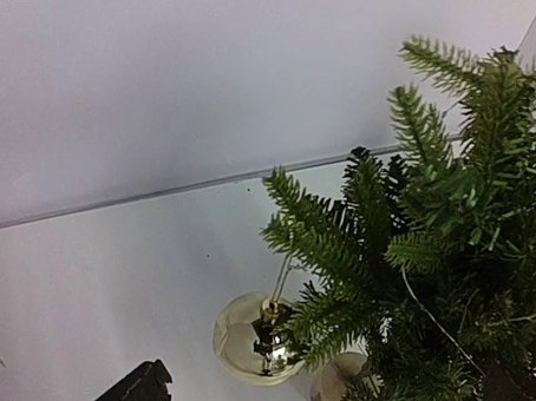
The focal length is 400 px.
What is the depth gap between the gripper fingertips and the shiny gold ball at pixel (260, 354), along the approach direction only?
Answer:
0.084 m
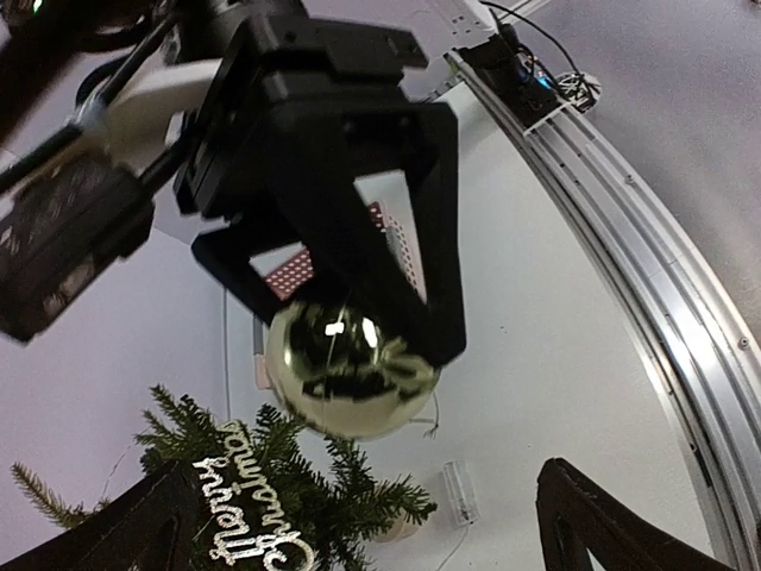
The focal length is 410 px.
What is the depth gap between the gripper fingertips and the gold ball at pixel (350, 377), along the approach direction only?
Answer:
0.032 m
